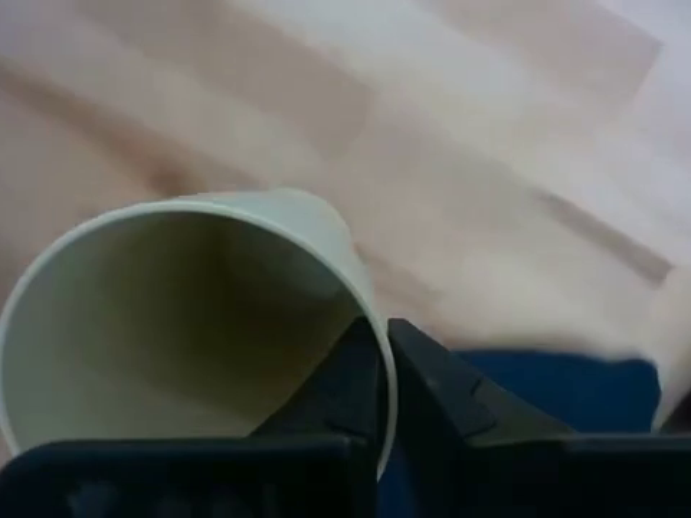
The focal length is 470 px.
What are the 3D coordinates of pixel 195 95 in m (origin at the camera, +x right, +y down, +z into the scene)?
(-0.079, -0.086, 0.247)

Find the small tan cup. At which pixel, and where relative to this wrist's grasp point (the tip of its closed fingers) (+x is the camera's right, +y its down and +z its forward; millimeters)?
(179,331), offset (-69, 6, 54)

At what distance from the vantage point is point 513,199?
24.5 centimetres

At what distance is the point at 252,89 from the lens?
0.245 metres

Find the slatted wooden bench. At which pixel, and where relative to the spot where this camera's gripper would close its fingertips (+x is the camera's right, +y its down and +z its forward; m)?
[495,130], offset (0.066, -0.085, 0.131)

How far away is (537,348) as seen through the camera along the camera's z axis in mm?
255

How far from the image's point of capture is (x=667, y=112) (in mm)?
234

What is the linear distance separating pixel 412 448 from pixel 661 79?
0.787ft

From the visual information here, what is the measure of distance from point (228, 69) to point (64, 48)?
8.9 centimetres

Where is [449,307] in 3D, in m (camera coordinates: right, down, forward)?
(0.057, 0.026, 0.256)

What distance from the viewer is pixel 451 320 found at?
25.7 cm

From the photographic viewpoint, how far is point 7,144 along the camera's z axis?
0.257 m

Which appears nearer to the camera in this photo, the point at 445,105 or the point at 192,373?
the point at 192,373

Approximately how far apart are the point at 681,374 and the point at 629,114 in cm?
14.4

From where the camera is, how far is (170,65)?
24.5cm

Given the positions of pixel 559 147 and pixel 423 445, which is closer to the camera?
pixel 423 445

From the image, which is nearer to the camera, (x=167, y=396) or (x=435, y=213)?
(x=167, y=396)

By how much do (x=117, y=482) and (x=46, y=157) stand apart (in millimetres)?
274

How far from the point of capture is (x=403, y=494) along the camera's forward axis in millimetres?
250
